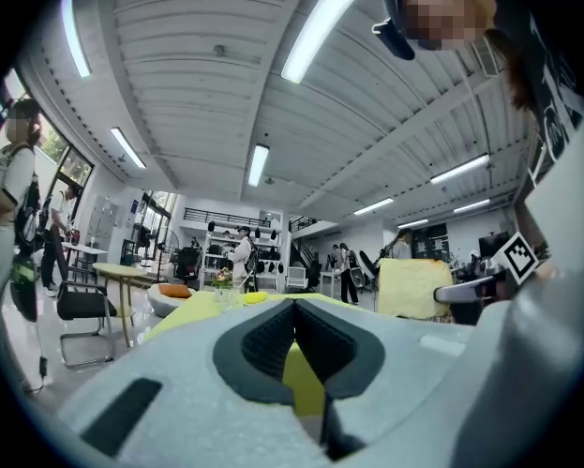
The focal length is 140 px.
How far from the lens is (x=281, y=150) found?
233.2 cm

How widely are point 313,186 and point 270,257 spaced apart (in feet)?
7.092

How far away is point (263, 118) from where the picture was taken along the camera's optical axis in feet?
5.512

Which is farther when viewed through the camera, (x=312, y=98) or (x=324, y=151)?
(x=324, y=151)

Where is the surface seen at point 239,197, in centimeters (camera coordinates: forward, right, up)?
(382.9, -150.4, 104.3)

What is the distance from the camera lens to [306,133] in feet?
6.344

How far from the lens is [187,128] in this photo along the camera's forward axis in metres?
1.677

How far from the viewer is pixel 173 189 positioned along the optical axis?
3.295 meters

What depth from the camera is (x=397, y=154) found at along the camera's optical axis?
6.629ft

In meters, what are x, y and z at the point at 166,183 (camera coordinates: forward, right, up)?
(2.973, -3.435, 1.358)

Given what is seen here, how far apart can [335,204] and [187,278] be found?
4682 mm

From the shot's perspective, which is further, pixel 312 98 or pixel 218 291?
pixel 312 98

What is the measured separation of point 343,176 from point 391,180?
4.133ft

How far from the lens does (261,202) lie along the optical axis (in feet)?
14.289

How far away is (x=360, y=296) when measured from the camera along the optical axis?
427.7 centimetres

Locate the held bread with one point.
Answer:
[412, 286]

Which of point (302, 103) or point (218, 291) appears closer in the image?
point (218, 291)

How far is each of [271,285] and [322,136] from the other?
4139mm
